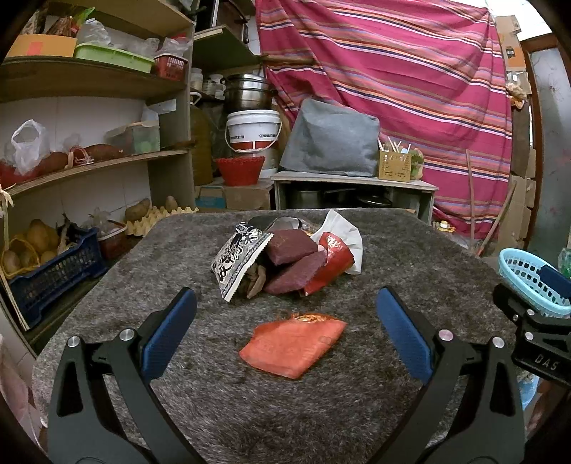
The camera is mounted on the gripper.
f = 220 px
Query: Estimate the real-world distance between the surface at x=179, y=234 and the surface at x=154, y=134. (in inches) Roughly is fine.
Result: 19 inches.
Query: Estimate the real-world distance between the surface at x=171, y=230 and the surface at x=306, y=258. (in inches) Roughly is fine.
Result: 15 inches.
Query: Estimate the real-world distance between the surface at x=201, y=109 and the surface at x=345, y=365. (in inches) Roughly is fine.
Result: 50 inches.
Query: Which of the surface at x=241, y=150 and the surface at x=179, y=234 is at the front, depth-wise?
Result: The surface at x=179, y=234.
